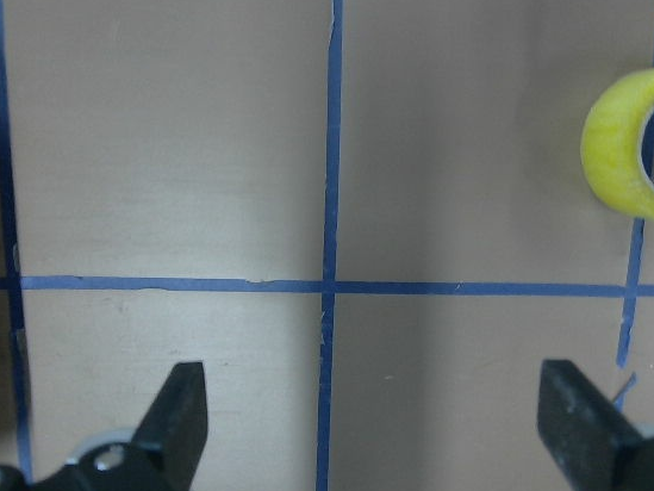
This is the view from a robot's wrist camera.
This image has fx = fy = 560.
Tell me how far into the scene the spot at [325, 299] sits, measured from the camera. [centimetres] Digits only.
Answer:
43.4
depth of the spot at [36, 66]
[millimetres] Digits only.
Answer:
396
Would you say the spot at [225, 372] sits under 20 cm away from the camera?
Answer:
No.
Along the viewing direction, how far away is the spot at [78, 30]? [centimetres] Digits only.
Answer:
39.2
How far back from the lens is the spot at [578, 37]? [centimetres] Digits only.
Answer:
40.2
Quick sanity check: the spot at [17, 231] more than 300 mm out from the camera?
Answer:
Yes.
